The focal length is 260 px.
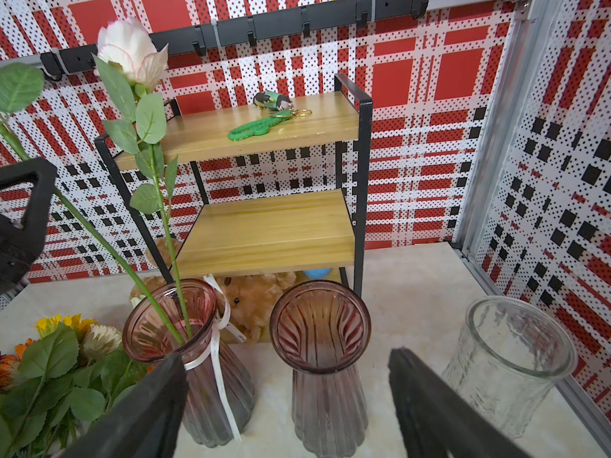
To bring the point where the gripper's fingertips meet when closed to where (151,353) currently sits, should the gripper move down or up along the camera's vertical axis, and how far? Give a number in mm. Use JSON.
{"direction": "down", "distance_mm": 69}

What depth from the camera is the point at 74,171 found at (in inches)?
20.59

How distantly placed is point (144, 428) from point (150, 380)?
11mm

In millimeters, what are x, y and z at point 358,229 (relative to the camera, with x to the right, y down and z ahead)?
(66, 1, 334)

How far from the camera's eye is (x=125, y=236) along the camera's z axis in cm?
63.7

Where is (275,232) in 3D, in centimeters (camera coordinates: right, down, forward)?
(-5.2, 0.5, 43.3)

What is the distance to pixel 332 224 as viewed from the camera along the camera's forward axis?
43.7 centimetres

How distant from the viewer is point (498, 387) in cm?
24.9

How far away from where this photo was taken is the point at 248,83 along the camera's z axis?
46.0 cm

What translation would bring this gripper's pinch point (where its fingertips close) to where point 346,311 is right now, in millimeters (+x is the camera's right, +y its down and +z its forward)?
(49, 31, 177)

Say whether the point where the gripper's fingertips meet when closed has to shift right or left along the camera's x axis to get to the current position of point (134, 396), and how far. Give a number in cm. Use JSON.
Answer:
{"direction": "left", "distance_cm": 4.0}

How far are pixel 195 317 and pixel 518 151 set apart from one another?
23.88 inches

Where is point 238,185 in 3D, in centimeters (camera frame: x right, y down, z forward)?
(-15.7, -9.5, 58.2)

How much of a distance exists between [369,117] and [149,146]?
0.761 ft

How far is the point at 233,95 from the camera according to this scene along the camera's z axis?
46.9 cm

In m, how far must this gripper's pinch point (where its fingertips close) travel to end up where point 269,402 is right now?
0.365

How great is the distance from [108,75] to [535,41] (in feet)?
1.958

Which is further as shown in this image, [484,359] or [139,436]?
[484,359]

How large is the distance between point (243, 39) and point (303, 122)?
196 millimetres

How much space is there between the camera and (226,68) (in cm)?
44.1

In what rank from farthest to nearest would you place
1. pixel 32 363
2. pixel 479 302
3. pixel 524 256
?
pixel 524 256 > pixel 32 363 > pixel 479 302

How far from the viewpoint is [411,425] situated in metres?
0.087

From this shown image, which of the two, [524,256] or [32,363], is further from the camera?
[524,256]

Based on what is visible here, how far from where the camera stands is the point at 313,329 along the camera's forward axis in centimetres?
29.2

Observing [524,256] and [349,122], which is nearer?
[349,122]

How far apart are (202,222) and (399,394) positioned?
458 millimetres

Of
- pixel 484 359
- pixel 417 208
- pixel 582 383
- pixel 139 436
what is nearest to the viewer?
pixel 139 436
